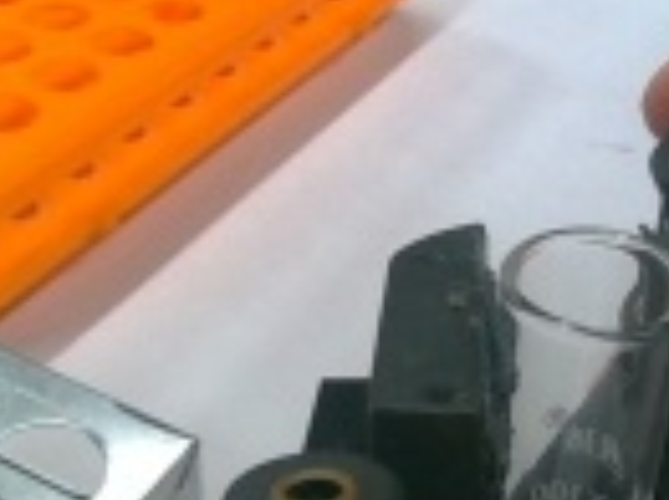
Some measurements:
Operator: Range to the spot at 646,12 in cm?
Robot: 44.6
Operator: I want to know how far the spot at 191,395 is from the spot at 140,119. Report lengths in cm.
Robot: 7.5
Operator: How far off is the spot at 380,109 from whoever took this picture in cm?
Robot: 38.1
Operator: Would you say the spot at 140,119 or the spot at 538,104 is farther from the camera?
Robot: spot at 538,104
